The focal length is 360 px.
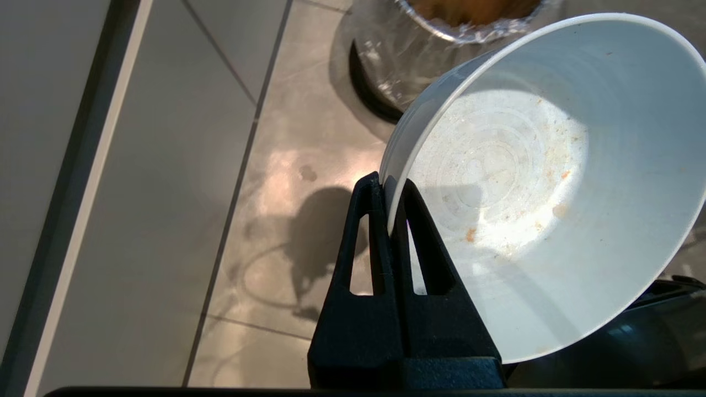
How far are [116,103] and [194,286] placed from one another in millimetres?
296

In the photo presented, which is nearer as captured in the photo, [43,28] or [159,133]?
[43,28]

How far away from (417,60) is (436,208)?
1.001 ft

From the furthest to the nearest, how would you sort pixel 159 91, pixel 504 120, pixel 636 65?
pixel 159 91, pixel 504 120, pixel 636 65

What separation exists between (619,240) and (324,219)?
0.51 metres

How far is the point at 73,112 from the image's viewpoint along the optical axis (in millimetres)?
199

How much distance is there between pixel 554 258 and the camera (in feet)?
0.59

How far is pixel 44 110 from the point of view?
18.2cm

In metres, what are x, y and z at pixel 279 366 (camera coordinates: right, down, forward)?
(-0.128, 0.287, 0.623)

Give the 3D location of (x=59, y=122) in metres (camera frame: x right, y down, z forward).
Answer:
(-0.158, -0.043, 0.192)

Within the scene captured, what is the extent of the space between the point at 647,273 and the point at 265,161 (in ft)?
1.88

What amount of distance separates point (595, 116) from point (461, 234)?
7.8cm

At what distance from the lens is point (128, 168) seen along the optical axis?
264 mm

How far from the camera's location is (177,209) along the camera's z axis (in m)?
0.36

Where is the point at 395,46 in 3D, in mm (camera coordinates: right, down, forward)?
(50, -182, 421)

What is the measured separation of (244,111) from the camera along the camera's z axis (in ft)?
1.63

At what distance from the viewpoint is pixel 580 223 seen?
0.18 m

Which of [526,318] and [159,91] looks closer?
[526,318]

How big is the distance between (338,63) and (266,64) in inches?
6.49

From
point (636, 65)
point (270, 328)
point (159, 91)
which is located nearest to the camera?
point (636, 65)

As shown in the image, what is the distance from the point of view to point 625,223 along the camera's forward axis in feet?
0.54

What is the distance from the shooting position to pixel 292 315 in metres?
0.63
